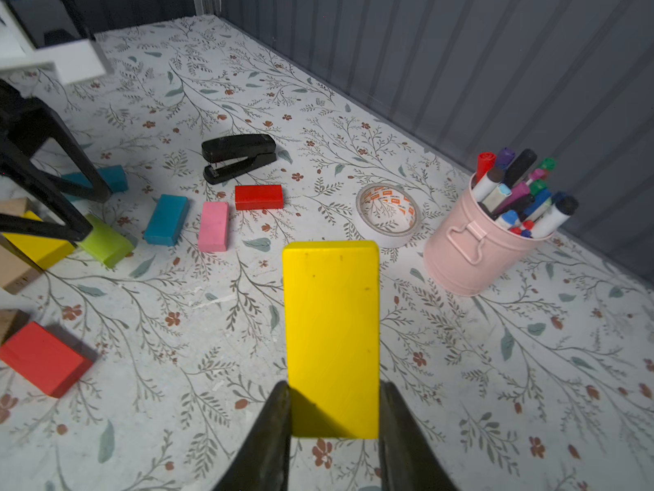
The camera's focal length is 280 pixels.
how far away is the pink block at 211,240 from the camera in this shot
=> ~12.2 in
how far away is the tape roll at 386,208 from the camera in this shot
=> ~16.1 in
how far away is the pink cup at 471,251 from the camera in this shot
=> ~11.5 in
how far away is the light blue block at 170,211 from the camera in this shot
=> ~12.6 in
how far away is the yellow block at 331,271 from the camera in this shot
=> ~3.3 in
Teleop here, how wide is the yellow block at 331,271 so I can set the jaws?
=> ~1.2 in
